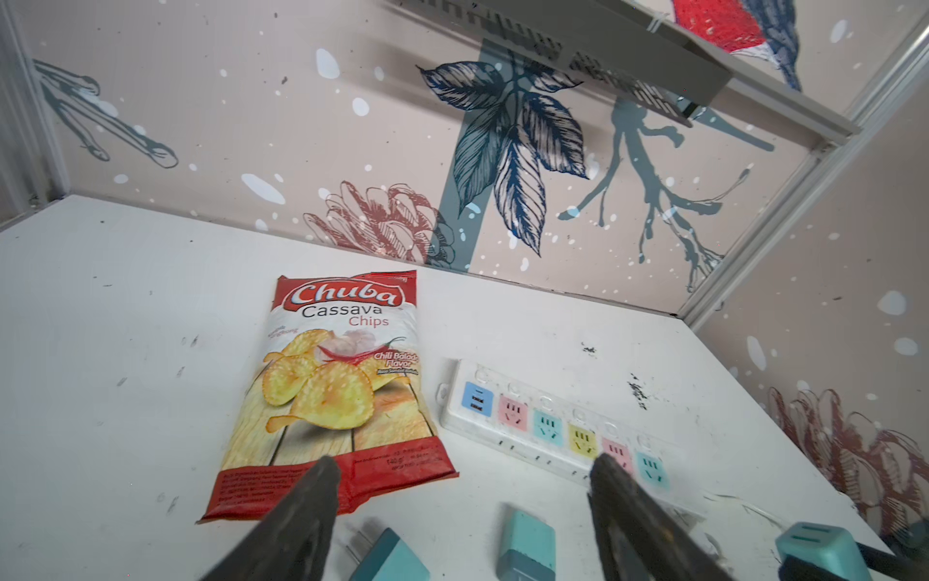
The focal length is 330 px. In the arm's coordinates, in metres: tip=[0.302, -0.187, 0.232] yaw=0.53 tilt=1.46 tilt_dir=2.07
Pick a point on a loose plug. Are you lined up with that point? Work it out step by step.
Loose plug: at (525, 547)
Where the gripper would land if it went straight down: below the image
Gap right in the image ≈ 0.123 m
Gap up in the image ≈ 0.062 m
Image right, in the arm's axes = (cos(yaw), sin(yaw)) = (cos(0.53), sin(0.53)) = (0.863, 0.506)
Image up, in the arm's axes = (-sin(yaw), cos(yaw)) = (-0.506, 0.863)
Move = gap right * image right + gap up * image up = 0.123 * (0.863, 0.506) + 0.062 * (-0.506, 0.863) = (0.075, 0.116) m
Goal = tip + move = (0.302, -0.187) + (0.075, 0.116) = (0.377, -0.071) m
Distance to move = sqrt(0.075^2 + 0.116^2) = 0.138 m
Lined up (within 0.02 m)? 0.138 >= 0.02, so no
